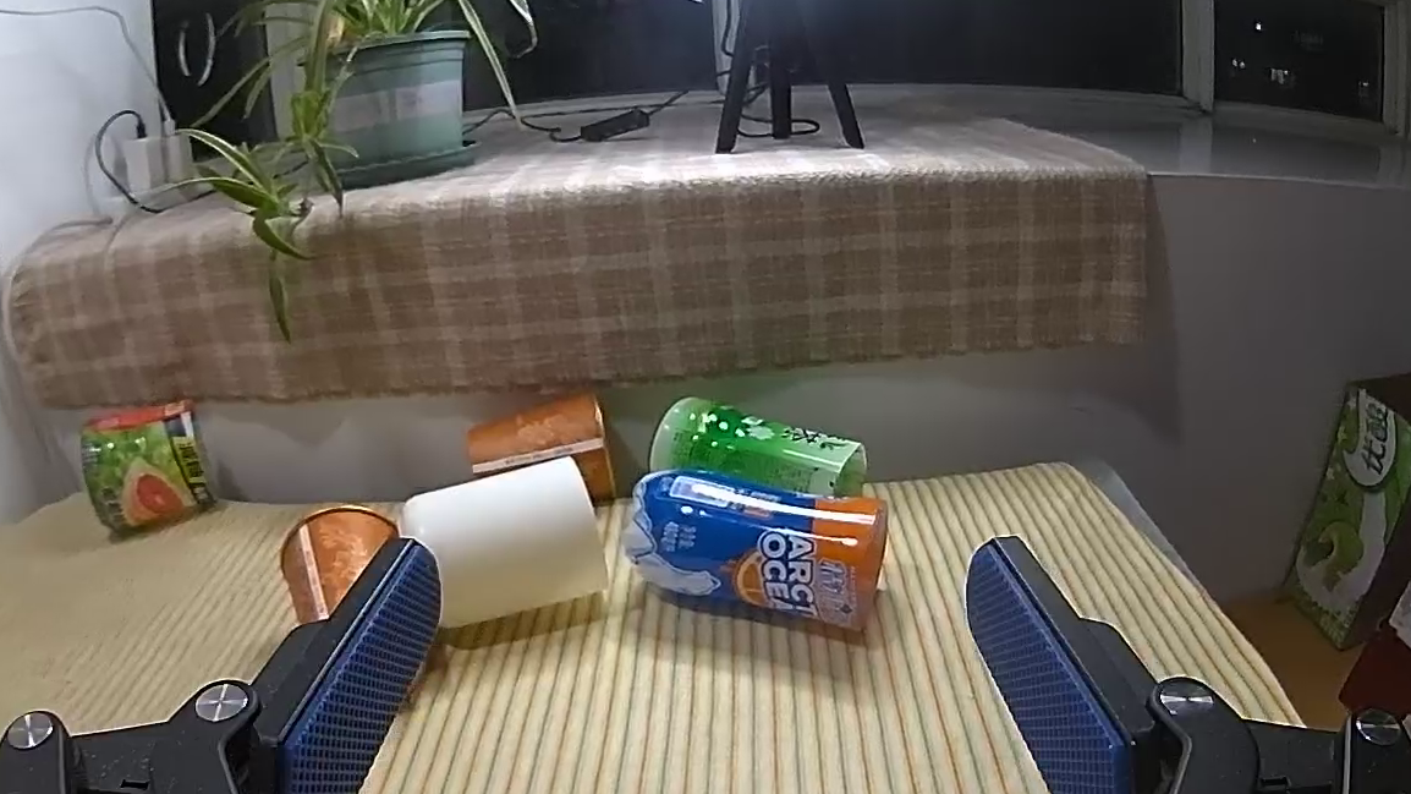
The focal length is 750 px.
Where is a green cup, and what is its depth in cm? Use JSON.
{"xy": [756, 445], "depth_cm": 41.5}
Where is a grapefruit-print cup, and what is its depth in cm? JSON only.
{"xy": [144, 466], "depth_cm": 41.1}
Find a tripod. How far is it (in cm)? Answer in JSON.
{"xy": [775, 0], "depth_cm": 51.2}
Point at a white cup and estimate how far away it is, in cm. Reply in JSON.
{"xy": [508, 549], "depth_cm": 34.0}
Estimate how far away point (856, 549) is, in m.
0.32
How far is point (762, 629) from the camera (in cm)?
35.3
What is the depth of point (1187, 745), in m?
0.06
